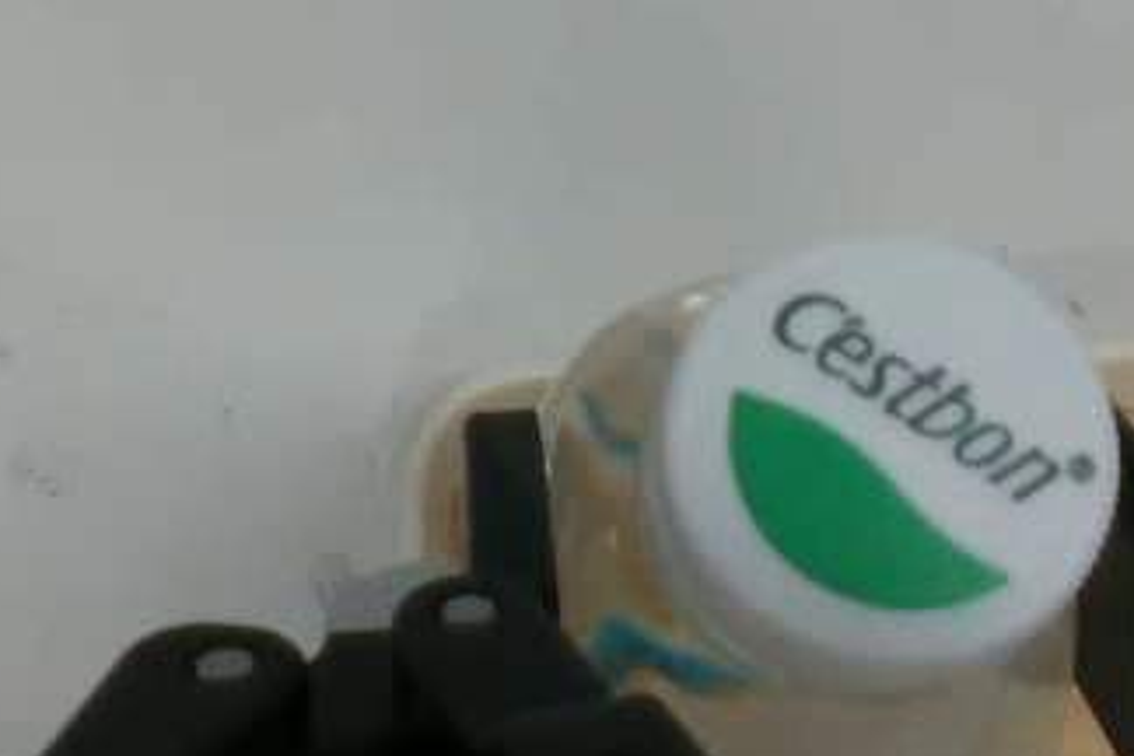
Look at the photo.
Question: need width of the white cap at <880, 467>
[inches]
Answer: 1.4in.

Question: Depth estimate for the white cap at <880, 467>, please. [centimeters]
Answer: 16.5cm.

